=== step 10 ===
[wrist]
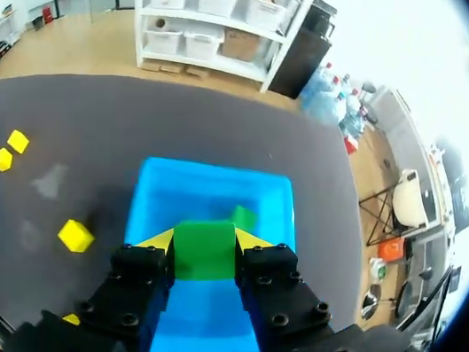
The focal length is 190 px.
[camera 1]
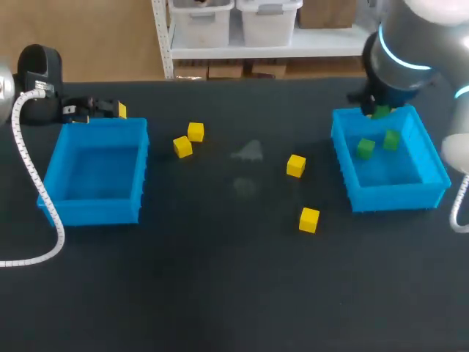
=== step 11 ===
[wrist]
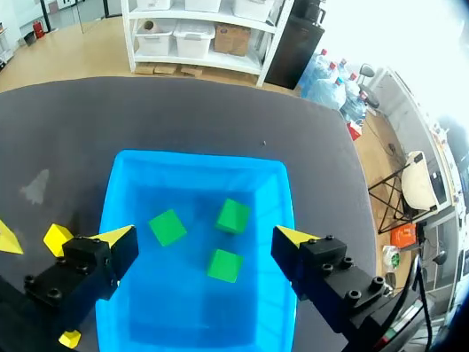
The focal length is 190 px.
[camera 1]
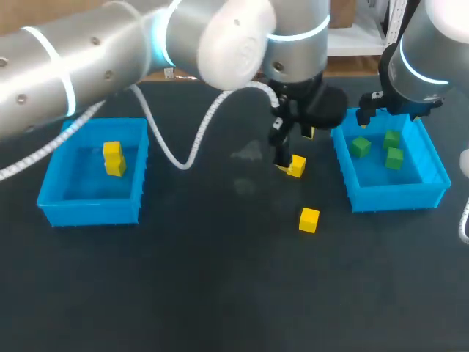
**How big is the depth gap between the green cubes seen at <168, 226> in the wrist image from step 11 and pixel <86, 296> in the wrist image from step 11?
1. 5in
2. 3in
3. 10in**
1. 5in

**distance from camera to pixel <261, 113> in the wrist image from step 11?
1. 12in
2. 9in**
1. 12in

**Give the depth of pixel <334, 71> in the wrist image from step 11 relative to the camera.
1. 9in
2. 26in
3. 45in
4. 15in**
3. 45in

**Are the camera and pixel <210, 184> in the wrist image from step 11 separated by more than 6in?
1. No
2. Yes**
2. Yes

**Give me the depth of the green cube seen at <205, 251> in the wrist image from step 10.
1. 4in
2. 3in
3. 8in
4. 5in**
1. 4in

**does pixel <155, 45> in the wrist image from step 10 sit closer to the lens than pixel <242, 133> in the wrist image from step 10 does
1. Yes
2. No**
2. No

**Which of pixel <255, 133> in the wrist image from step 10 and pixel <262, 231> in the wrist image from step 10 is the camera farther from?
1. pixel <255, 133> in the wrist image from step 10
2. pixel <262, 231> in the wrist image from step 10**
1. pixel <255, 133> in the wrist image from step 10

